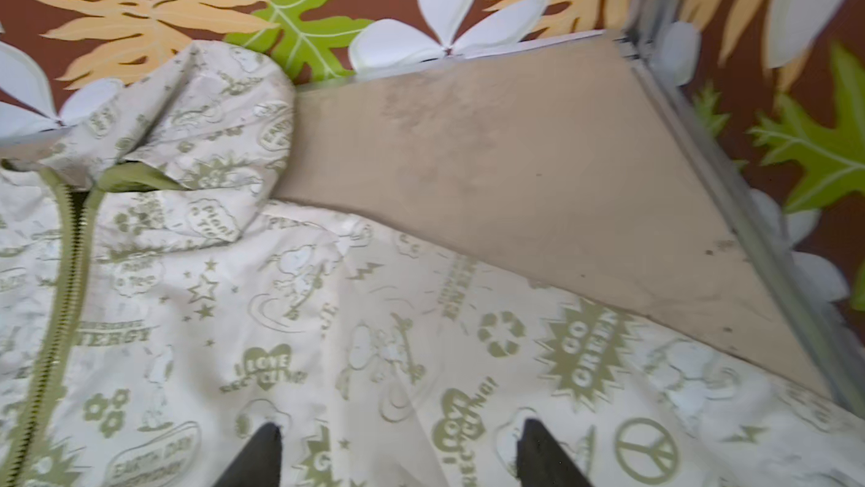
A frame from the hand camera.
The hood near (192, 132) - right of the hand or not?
No.
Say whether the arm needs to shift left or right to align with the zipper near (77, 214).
Left.
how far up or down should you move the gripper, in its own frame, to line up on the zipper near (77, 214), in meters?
Down 0.082 meters.
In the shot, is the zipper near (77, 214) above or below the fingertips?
Above.
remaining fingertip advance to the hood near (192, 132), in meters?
Approximately 0.321 meters.
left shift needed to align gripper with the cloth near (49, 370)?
Yes.
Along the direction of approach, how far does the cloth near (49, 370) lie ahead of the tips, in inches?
Approximately 6.7 inches.
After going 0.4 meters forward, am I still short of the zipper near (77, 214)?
No.
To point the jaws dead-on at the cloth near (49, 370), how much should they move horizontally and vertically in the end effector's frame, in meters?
Left 0.272 meters, down 0.160 meters.
